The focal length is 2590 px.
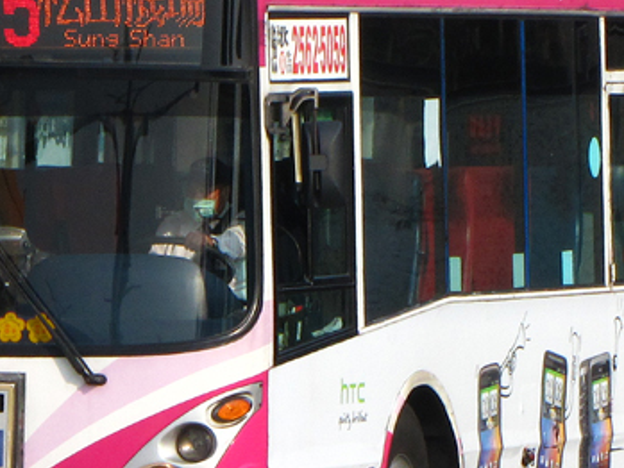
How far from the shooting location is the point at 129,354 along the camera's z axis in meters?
9.19

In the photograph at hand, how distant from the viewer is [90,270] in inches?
365

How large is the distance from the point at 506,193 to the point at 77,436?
96.5 inches

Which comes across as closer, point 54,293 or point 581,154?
point 54,293

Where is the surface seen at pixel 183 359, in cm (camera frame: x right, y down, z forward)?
(-46, 45, 919)

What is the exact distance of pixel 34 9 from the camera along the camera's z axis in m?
9.44

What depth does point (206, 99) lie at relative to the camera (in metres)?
9.31

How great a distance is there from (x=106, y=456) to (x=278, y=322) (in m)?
0.79

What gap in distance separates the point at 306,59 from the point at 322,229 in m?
0.64

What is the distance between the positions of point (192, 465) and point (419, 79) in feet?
6.59

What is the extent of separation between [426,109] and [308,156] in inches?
40.5

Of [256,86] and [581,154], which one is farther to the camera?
[581,154]

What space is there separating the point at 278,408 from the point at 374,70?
1.51m

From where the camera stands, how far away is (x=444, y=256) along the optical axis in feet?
34.0

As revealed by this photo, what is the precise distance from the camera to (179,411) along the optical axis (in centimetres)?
916

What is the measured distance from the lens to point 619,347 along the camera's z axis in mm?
11374

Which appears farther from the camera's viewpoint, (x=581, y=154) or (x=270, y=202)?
(x=581, y=154)

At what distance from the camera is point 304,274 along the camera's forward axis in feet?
31.2

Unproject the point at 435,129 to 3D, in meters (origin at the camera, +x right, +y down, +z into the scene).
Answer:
(0.49, -0.42, 10.35)

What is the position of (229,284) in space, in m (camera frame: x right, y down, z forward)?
(-0.29, 0.18, 9.27)

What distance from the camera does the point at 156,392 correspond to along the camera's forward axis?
9.18m
